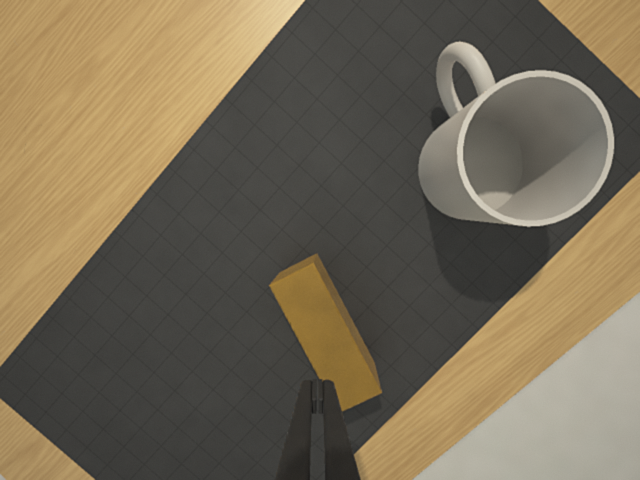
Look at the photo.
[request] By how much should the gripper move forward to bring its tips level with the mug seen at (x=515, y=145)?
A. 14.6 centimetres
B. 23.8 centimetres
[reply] A.
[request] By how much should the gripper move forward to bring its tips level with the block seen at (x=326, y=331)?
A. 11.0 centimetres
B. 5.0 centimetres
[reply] A.
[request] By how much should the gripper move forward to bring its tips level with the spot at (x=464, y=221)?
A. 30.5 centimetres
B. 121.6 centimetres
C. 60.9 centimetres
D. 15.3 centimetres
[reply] D.
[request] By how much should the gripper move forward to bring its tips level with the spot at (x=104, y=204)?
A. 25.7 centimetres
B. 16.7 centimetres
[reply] B.
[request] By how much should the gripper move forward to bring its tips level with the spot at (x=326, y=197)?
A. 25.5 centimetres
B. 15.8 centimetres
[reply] B.
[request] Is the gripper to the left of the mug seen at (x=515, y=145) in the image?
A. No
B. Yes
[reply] B.
